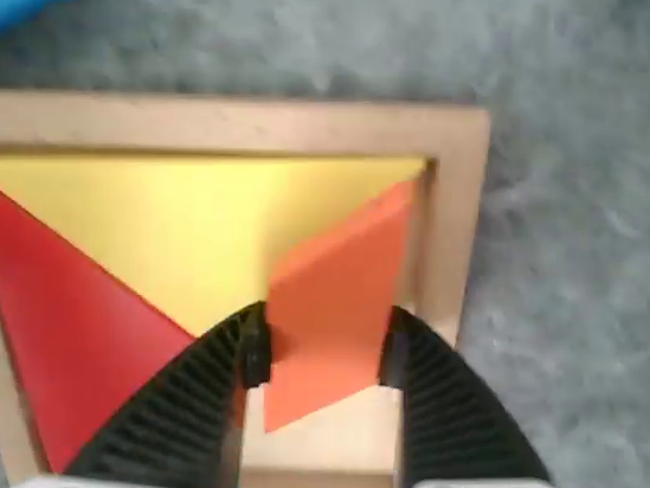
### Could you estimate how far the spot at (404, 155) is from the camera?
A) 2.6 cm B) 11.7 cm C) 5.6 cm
B

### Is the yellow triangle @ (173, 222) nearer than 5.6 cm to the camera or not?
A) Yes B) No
B

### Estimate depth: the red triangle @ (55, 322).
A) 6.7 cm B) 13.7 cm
B

